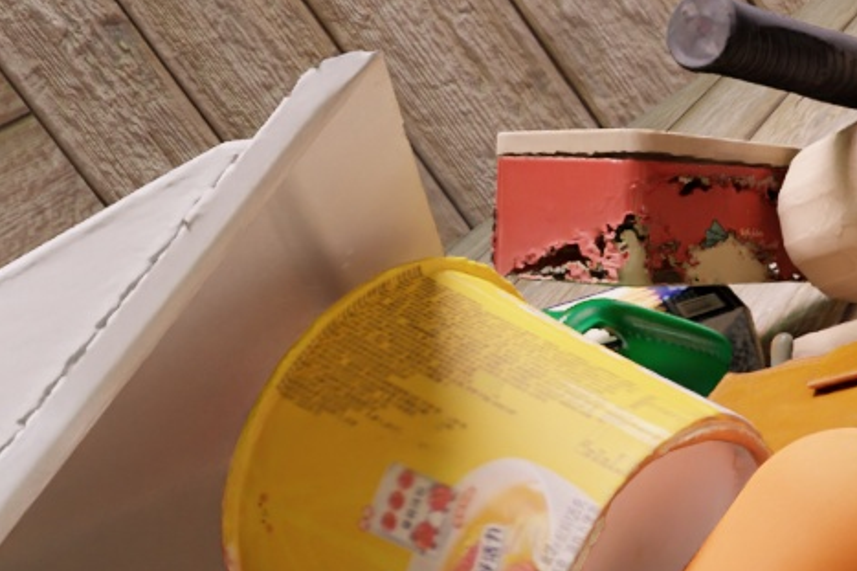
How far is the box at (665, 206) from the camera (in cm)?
76.4
